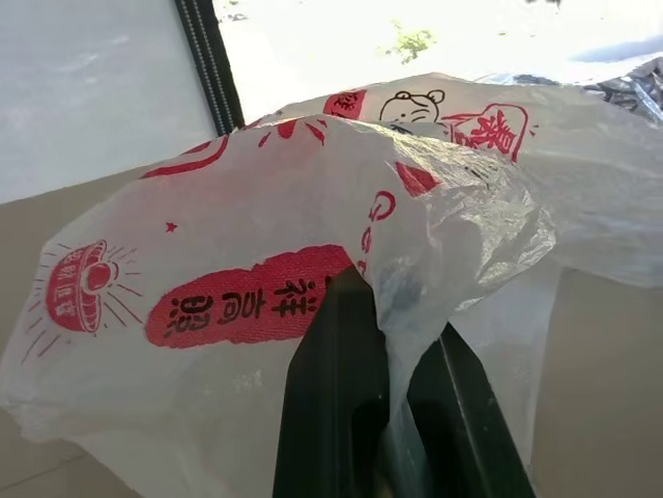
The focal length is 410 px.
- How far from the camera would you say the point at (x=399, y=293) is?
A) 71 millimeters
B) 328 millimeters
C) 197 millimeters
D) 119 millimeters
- A
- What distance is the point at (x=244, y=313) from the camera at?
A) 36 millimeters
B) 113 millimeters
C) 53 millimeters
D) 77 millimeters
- B
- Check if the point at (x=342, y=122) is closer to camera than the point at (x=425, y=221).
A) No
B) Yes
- A
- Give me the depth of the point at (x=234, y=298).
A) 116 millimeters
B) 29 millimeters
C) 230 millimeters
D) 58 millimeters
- A
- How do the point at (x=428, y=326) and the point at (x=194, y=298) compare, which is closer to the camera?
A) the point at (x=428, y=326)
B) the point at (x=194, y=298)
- A
